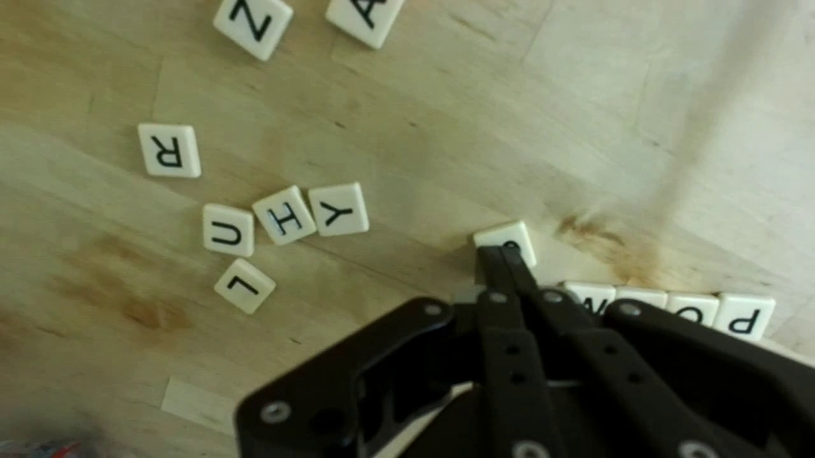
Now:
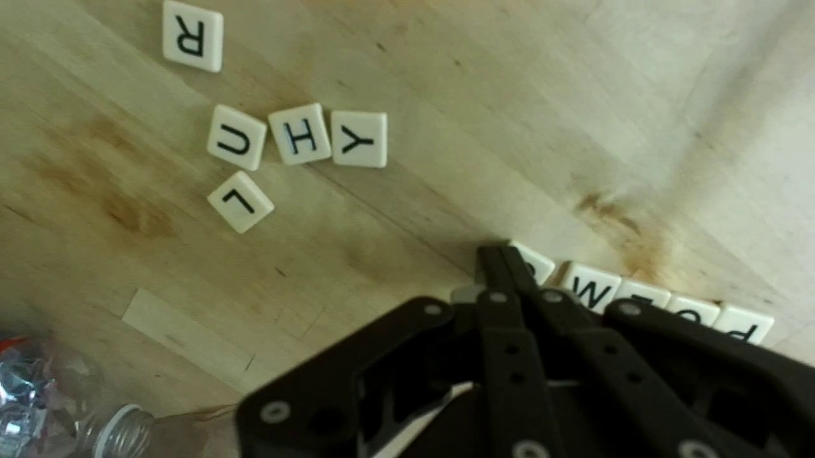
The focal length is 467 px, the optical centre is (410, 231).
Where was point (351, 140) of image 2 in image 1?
[332, 212]
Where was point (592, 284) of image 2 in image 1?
[588, 299]
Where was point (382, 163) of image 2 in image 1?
[365, 227]
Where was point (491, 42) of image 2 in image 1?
[439, 101]
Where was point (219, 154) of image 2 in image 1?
[215, 248]
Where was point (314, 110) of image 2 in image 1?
[292, 192]
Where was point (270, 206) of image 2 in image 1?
[272, 284]
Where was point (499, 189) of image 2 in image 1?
[479, 228]
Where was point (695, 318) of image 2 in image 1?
[696, 315]
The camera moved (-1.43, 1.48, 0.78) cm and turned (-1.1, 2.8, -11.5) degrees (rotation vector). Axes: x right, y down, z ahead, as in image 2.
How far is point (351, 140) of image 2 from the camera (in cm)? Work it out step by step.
Match in image 1: (332, 212)
Lens distortion: small
With the camera's turn undone = (332, 212) rotated by (1.1, -2.8, 11.5) degrees = (315, 185)
Parallax in y = 185 - 140 = 45 px
Pixels from centre = 185 - 231 = -46 px
Depth = (focal length * move down - pixels from centre * move ahead) / parallax = (467 * 1.48 - (-46) * 0.78) / 45 = (691.16 - (-35.88)) / 45 = 727.04 / 45 = 16.2 cm
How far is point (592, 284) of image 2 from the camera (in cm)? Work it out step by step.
Match in image 1: (588, 299)
Lens distortion: small
With the camera's turn undone = (588, 299) rotated by (1.1, -2.8, 11.5) degrees = (546, 320)
Parallax in x = 546 - 592 = -46 px
Pixels from centre = 546 - 410 = 136 px
Depth = (focal length * move right - pixels from centre * move ahead) / parallax = (467 * (-1.43) - 136 * 0.78) / (-46) = (-667.81 - 106.08) / (-46) = -773.89 / (-46) = 16.8 cm
